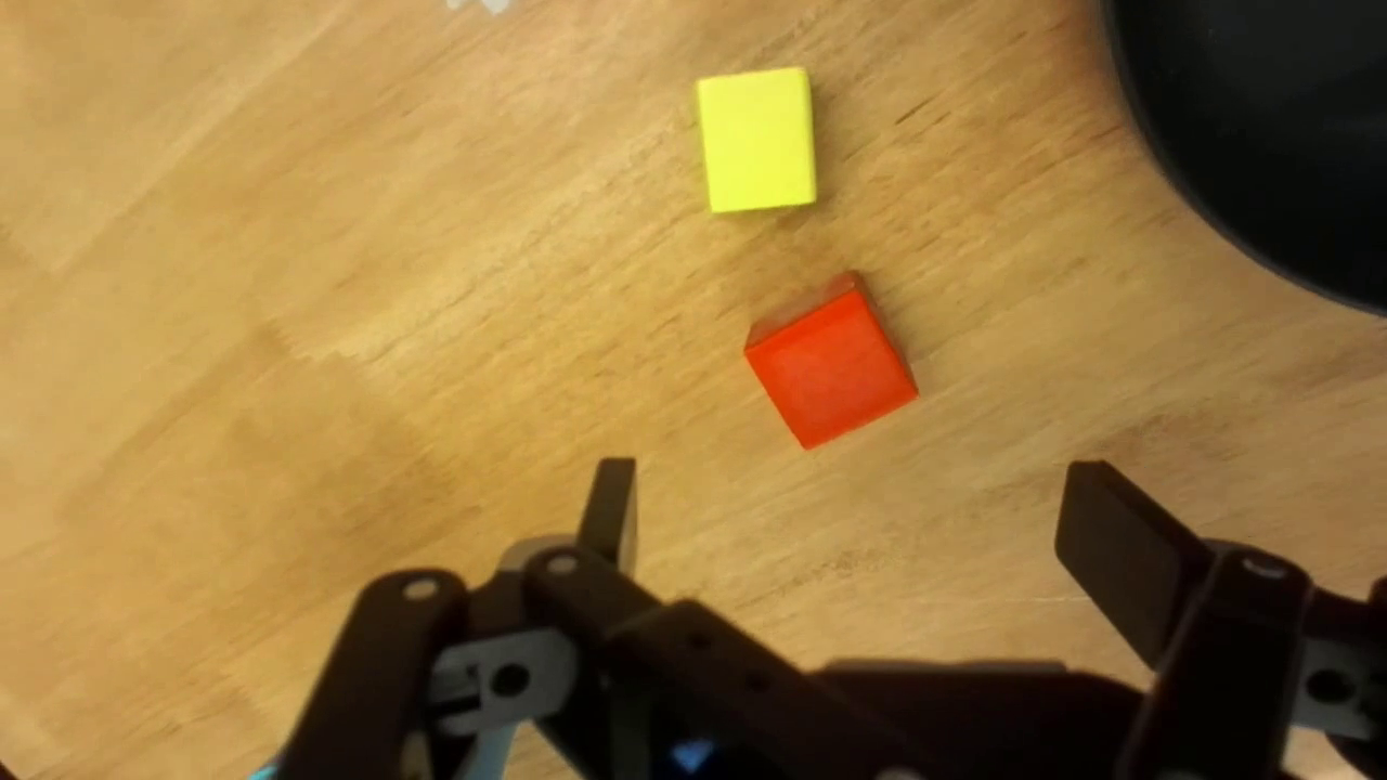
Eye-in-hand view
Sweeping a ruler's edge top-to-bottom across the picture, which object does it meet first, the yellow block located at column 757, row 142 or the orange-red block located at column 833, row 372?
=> the yellow block
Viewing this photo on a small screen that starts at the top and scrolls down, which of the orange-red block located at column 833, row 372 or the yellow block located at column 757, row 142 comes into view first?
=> the yellow block
